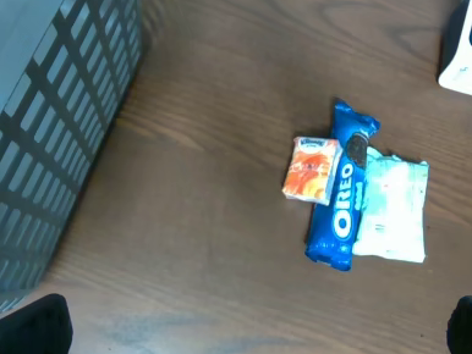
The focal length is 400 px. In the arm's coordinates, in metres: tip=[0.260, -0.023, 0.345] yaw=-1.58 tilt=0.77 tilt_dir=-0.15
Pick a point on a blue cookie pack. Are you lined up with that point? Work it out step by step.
Blue cookie pack: at (336, 217)
Spot straight below the gripper: (208, 303)
Error right in the image ≈ 0.134 m
Error up in the image ≈ 0.092 m
Image right, in the arm's axes = (cos(yaw), sin(yaw)) = (cos(-1.58), sin(-1.58)) = (-0.009, -1.000)
Image up, in the arm's axes = (-sin(yaw), cos(yaw)) = (1.000, -0.009)
Move = error right × image right + error up × image up = 0.134 × (-0.009, -1.000) + 0.092 × (1.000, -0.009) = (0.091, -0.135) m
Goal = tip + move = (0.260, -0.023) + (0.091, -0.135) = (0.351, -0.158) m
Length of the move = √(0.091² + (-0.135)²) = 0.163 m
Lined up (within 0.02 m)? 0.163 ≥ 0.02, so no
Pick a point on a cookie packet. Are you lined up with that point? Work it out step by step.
Cookie packet: at (307, 187)
Spot straight below the gripper: (208, 303)
Error right in the image ≈ 0.101 m
Error up in the image ≈ 0.125 m
Image right, in the arm's axes = (cos(yaw), sin(yaw)) = (cos(-1.58), sin(-1.58)) = (-0.009, -1.000)
Image up, in the arm's axes = (-sin(yaw), cos(yaw)) = (1.000, -0.009)
Move = error right × image right + error up × image up = 0.101 × (-0.009, -1.000) + 0.125 × (1.000, -0.009) = (0.124, -0.102) m
Goal = tip + move = (0.260, -0.023) + (0.124, -0.102) = (0.384, -0.125) m
Length of the move = √(0.124² + (-0.102)²) = 0.161 m
Lined up (within 0.02 m)? 0.161 ≥ 0.02, so no
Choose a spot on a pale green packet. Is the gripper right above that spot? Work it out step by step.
Pale green packet: at (396, 177)
Spot straight below the gripper: (208, 303)
Error right in the image ≈ 0.205 m
Error up in the image ≈ 0.140 m
Image right, in the arm's axes = (cos(yaw), sin(yaw)) = (cos(-1.58), sin(-1.58)) = (-0.009, -1.000)
Image up, in the arm's axes = (-sin(yaw), cos(yaw)) = (1.000, -0.009)
Move = error right × image right + error up × image up = 0.205 × (-0.009, -1.000) + 0.140 × (1.000, -0.009) = (0.138, -0.206) m
Goal = tip + move = (0.260, -0.023) + (0.138, -0.206) = (0.398, -0.229) m
Length of the move = √(0.138² + (-0.206)²) = 0.248 m
Lined up (within 0.02 m)? 0.248 ≥ 0.02, so no
